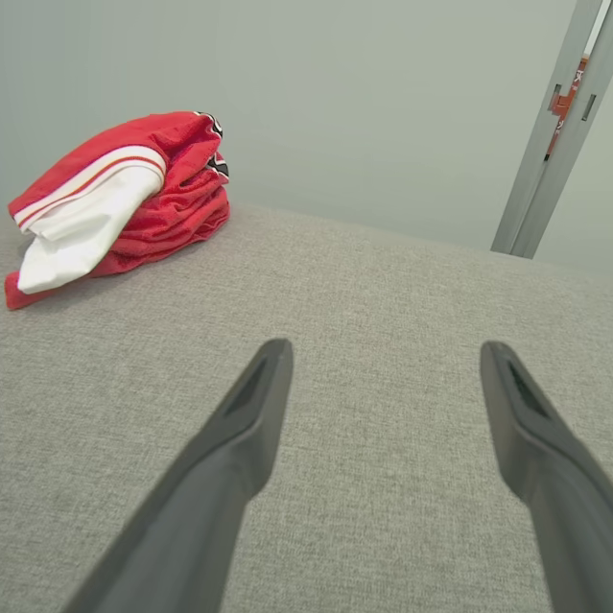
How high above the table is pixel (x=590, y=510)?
roughly 13.1 cm
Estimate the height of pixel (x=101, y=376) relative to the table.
roughly 0.0 cm
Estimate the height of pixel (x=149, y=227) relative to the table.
roughly 1.9 cm
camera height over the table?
roughly 18.7 cm
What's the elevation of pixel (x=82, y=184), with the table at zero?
roughly 3.8 cm
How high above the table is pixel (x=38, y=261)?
roughly 1.7 cm
